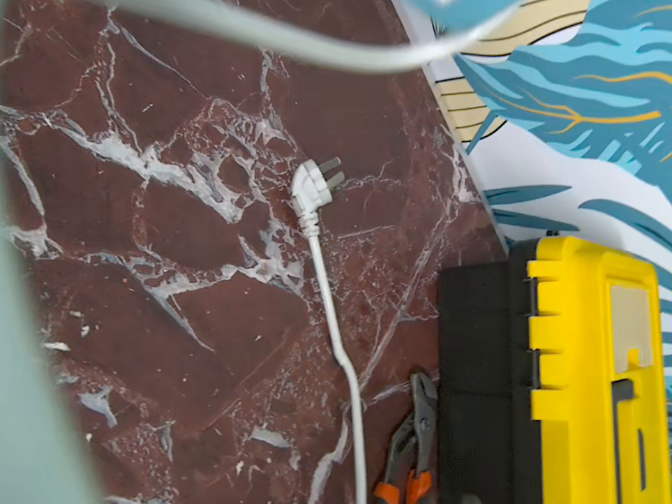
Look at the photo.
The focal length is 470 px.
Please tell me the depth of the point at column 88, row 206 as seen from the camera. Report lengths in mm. 318mm
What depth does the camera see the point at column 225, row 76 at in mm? 374mm
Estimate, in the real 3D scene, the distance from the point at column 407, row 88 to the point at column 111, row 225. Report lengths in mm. 301mm
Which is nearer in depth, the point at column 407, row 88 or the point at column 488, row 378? the point at column 488, row 378
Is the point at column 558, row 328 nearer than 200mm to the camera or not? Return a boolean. false
